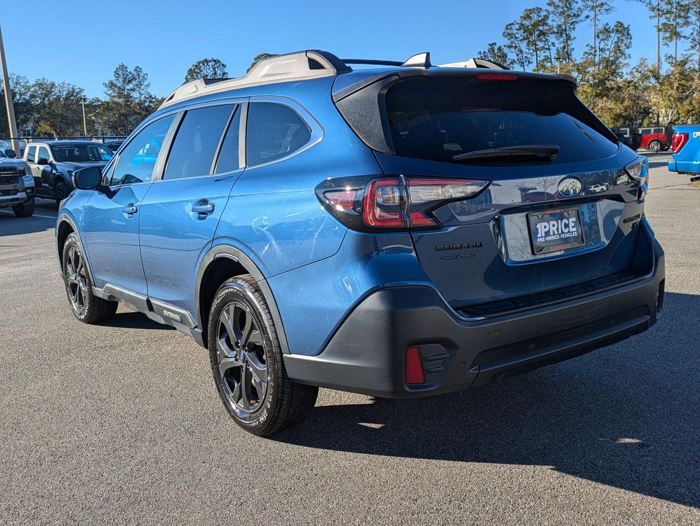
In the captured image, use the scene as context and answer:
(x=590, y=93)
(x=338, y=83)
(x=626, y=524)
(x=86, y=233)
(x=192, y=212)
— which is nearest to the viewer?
(x=626, y=524)

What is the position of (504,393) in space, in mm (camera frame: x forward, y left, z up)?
(3865, -916, -771)

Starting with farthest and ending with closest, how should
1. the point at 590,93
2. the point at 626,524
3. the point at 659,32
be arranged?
the point at 659,32
the point at 590,93
the point at 626,524

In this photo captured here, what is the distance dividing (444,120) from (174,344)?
3070mm

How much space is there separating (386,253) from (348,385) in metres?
0.61

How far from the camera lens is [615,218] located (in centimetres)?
326

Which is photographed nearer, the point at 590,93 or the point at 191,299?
the point at 191,299

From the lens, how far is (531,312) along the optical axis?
2.82 metres

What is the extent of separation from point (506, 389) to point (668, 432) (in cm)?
93

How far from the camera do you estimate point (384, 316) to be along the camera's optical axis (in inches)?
102

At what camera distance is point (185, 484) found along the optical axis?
2.96 metres

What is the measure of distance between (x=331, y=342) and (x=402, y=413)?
104 cm

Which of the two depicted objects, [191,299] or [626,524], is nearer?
[626,524]

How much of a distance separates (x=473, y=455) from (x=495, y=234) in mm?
1095

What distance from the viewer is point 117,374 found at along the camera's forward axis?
4.41m

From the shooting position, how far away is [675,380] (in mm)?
3916

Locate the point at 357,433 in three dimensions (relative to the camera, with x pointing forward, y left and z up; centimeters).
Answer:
(341, -4, -89)

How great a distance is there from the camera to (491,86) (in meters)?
3.11

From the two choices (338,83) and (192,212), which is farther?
(192,212)

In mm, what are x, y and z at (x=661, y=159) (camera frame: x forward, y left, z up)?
(33250, -15831, 5247)

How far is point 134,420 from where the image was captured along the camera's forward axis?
3.66 metres

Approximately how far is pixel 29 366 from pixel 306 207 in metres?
2.89

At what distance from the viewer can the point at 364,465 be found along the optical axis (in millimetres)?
3090
